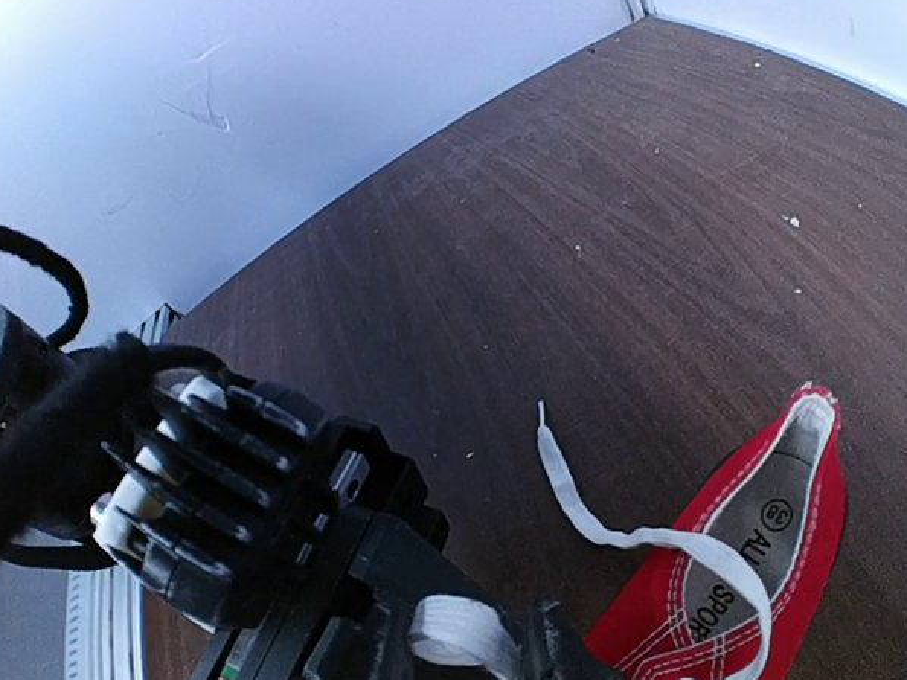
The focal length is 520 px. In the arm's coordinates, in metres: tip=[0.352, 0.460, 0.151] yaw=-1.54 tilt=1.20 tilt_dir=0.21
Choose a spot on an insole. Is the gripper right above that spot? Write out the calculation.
Insole: pixel (759, 523)
Where the gripper would land: (597, 668)
Offset right in the image ≈ 0.075 m
Offset up in the image ≈ 0.039 m
Image right, in the arm's axes = (cos(yaw), sin(yaw)) = (cos(-1.54), sin(-1.54)) = (0.031, -1.000)
Image up, in the arm's axes = (-sin(yaw), cos(yaw)) = (1.000, 0.031)
Move = offset right × image right + offset up × image up = 0.075 × (0.031, -1.000) + 0.039 × (1.000, 0.031) = (0.041, -0.074) m
Goal = tip + move = (0.352, 0.460) + (0.041, -0.074) = (0.393, 0.386) m
Distance to move = √(0.041² + (-0.074)²) = 0.085 m
Lined up (within 0.02 m)? 0.085 ≥ 0.02, so no
